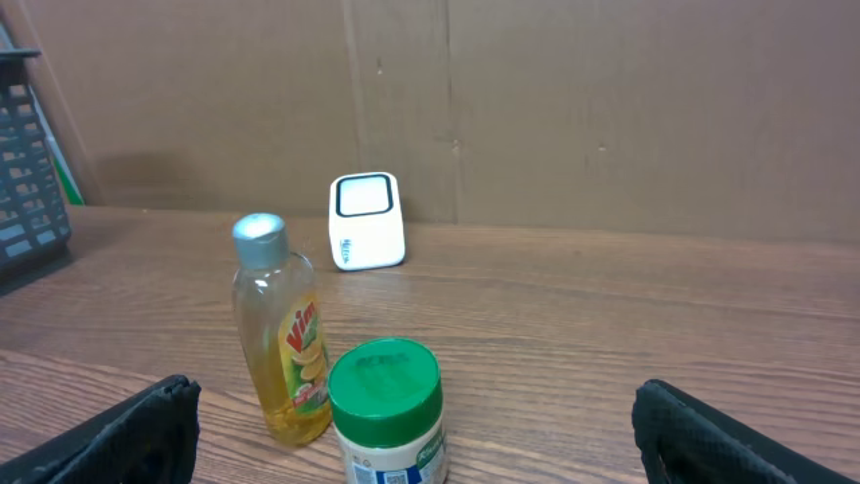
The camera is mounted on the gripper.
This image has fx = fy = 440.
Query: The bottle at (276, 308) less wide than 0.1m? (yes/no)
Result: Yes.
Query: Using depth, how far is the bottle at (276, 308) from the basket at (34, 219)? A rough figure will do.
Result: 0.52m.
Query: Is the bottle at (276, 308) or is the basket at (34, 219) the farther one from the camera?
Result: The basket.
